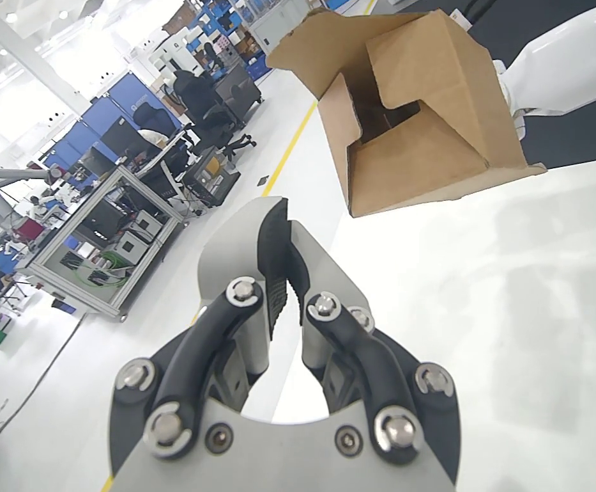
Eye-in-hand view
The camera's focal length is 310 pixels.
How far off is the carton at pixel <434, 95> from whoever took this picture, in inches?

5.6 in

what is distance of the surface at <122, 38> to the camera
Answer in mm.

5785 mm

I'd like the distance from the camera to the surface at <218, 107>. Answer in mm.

3555 mm

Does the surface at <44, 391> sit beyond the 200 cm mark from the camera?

yep

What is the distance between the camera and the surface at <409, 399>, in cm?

6.8 cm

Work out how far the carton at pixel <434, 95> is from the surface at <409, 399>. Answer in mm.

136 mm

